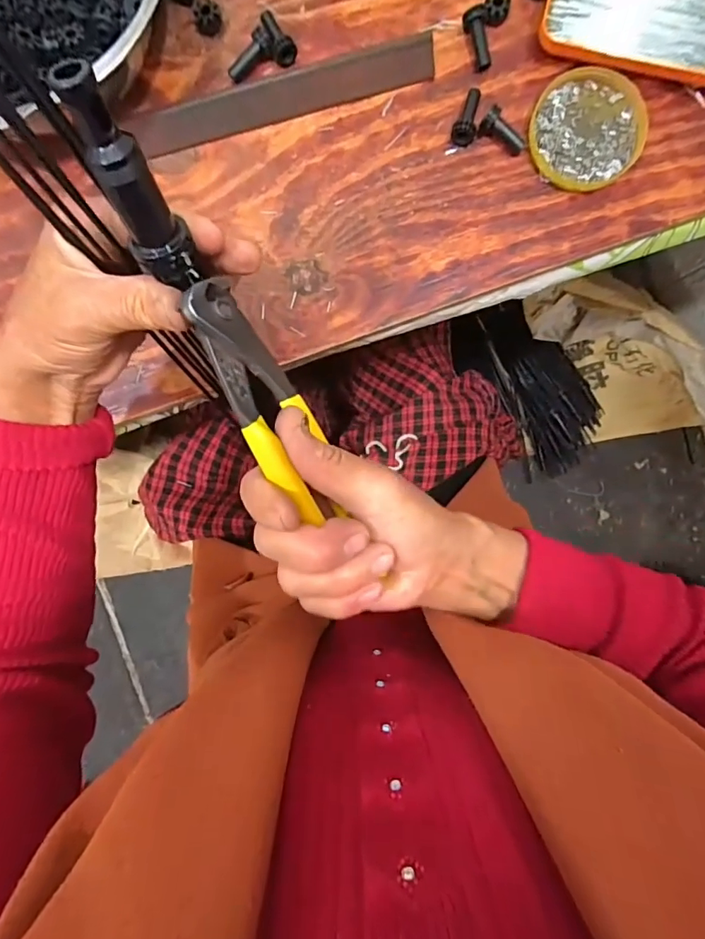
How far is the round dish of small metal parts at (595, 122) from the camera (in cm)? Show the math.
Endpoints: (588, 67), (588, 193)
Actual size ≈ 9.5 cm
Size in pixels = 193 - 67 = 126 px
Focal length ≈ 490 px
Distance from the camera = focal length · actual size / size in pixels = 490 · 9.5 / 126 = 36.9 cm
